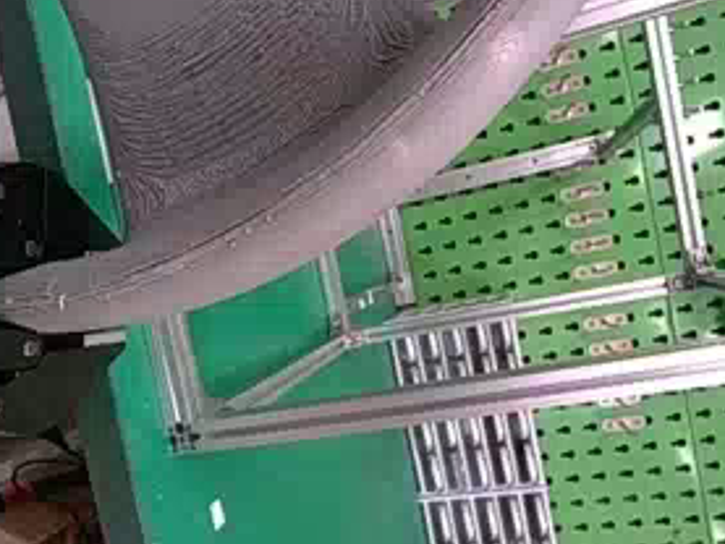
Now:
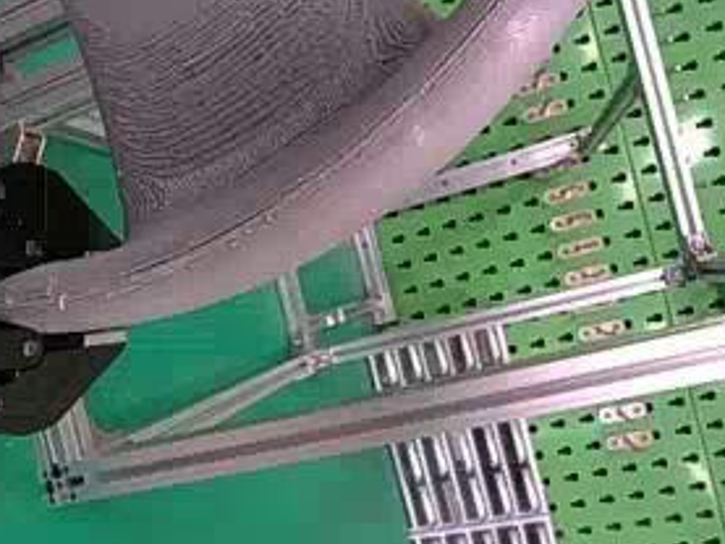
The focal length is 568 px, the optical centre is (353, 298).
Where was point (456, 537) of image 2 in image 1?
[461, 502]
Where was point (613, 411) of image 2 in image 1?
[611, 398]
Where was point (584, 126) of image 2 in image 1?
[604, 130]
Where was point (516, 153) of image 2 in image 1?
[538, 151]
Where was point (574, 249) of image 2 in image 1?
[585, 245]
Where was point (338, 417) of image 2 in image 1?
[408, 398]
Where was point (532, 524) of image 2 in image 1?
[530, 494]
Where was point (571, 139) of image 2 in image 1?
[590, 142]
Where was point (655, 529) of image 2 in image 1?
[641, 505]
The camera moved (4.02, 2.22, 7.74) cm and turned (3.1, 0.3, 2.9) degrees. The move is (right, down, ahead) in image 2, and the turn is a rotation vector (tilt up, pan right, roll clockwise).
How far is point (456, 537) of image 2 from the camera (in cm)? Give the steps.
Same point in image 1: (461, 502)
Lens distortion: small
Without the rotation = (461, 502) rotated by (-3.1, -0.3, -2.9) degrees = (471, 531)
Parallax in x = 471 − 456 = 15 px
Pixels from centre = 471 − 353 = 118 px
Depth = (focal length × move right − pixels from centre × move ahead) / parallax = (568 × 4.02 − 118 × 7.74) / 15 = (2283.36 − 913.32) / 15 = 1370.04 / 15 = 91.3 cm
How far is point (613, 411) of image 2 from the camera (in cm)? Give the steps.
Same point in image 1: (611, 398)
Lens distortion: small
Without the rotation = (611, 398) rotated by (-3.1, -0.3, -2.9) degrees = (616, 416)
Parallax in y = 416 − 411 = 5 px, too small to triangulate
Estimated depth ≈ 99.6 cm
